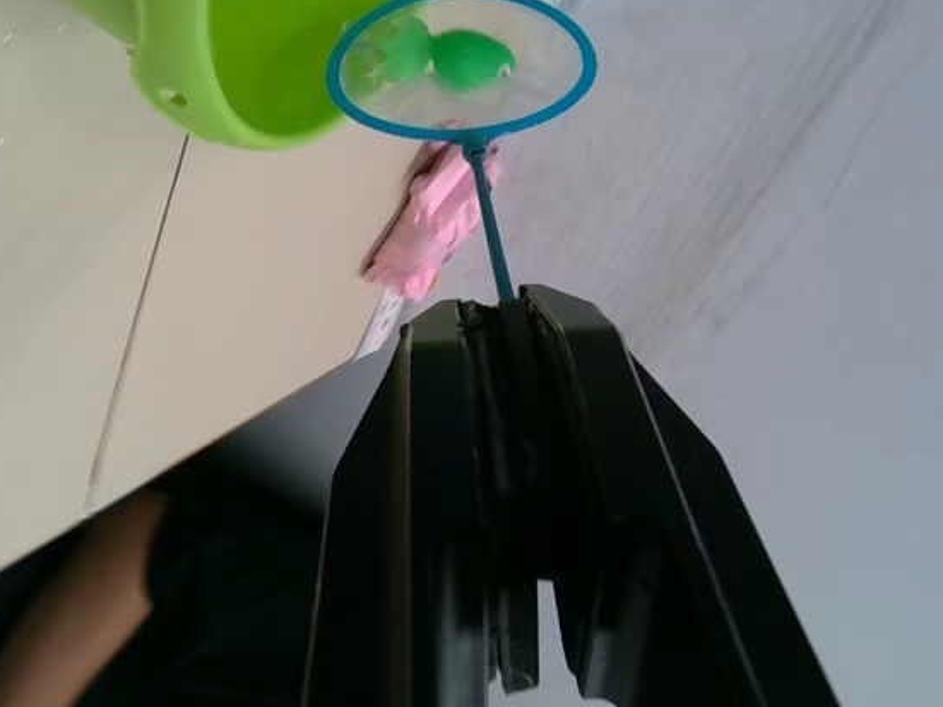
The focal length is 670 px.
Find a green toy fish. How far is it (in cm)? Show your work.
Pixel: (468, 55)
Edge pixels: (348, 53), (512, 55)
Span in pixels = √((512 - 348)² + (55 - 53)²) = 164 px
Actual span ≈ 4.9 cm
Distance from the camera = focal length × actual span / span in pixels = 670 × 4.9 / 164 = 20.0 cm
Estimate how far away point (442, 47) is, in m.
0.197
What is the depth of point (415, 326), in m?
0.081
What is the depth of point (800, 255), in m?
0.645
